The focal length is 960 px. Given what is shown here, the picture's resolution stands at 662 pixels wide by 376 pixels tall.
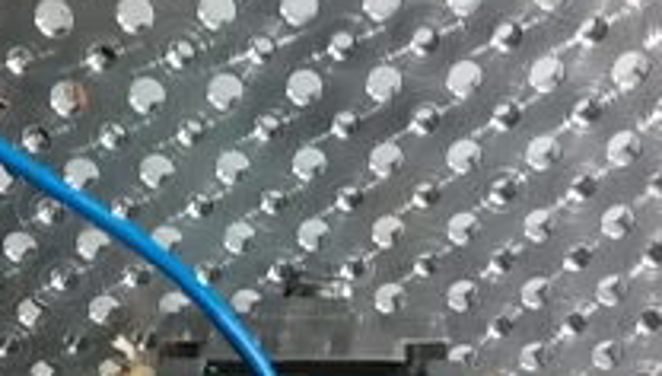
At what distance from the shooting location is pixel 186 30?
0.237m

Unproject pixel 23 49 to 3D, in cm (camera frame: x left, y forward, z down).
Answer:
(7.6, 23.8, -3.4)

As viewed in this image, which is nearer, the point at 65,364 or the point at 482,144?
the point at 482,144

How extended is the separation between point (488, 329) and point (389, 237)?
3.9 centimetres

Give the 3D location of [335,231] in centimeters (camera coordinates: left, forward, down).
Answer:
(-0.1, 25.4, 1.1)

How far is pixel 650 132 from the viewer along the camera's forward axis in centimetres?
24.5

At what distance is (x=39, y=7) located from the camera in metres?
0.235

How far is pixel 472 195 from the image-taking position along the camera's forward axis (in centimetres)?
25.1

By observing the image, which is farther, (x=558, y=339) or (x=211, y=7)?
(x=558, y=339)

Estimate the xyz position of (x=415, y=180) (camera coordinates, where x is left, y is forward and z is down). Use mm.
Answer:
(-22, 249, -2)

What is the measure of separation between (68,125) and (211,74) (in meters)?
0.040

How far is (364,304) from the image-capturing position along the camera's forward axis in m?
0.260

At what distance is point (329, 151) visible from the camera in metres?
0.247

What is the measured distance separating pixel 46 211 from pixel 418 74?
0.104 meters

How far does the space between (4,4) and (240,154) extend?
0.067m

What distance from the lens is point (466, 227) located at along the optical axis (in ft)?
0.835

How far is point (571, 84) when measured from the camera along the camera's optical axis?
0.241 meters

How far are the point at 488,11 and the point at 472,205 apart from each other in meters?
0.050

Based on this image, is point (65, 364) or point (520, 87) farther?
point (65, 364)

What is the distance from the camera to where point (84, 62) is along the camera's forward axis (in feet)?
0.785

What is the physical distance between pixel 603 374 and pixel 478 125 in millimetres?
81
